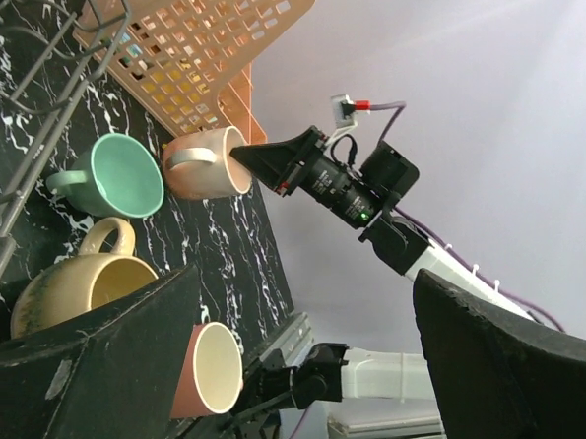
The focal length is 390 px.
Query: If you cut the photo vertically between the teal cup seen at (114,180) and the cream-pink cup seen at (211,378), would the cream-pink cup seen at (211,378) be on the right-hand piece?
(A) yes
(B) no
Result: (A) yes
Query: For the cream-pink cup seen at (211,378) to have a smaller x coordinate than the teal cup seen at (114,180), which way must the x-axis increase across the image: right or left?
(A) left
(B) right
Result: (A) left
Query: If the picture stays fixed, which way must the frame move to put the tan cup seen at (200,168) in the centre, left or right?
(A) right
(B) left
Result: (B) left
